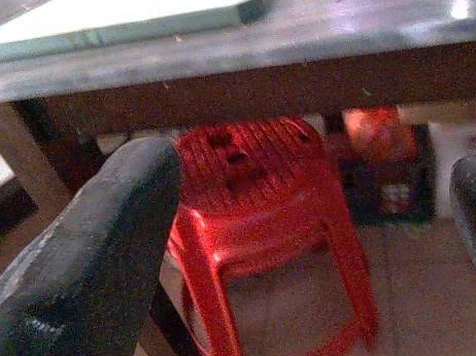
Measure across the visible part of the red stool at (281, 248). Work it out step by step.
Real size ≈ 29.2 cm
Edge pixels: (180, 274), (354, 230)
Apparent size = √((354 - 180)² + (274 - 230)²) = 179 px
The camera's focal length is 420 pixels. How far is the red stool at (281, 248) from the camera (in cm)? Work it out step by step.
Depth = focal length × real size / apparent size = 420 × 29.2 / 179 = 68.5 cm
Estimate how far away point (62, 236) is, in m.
0.063
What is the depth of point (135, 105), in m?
0.415
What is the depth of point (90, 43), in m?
0.461
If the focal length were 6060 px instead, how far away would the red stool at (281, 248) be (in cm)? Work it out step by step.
Depth = focal length × real size / apparent size = 6060 × 29.2 / 179 = 988.6 cm
